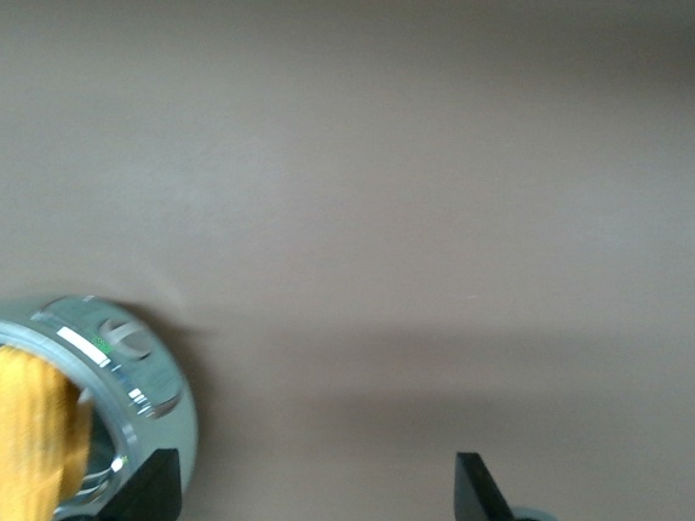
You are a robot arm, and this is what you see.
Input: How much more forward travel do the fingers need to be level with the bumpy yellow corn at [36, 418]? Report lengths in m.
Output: Close to 0.190 m.
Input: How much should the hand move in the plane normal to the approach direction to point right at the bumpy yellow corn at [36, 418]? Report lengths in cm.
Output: Move the gripper 23.1 cm to the left and 5.9 cm down.
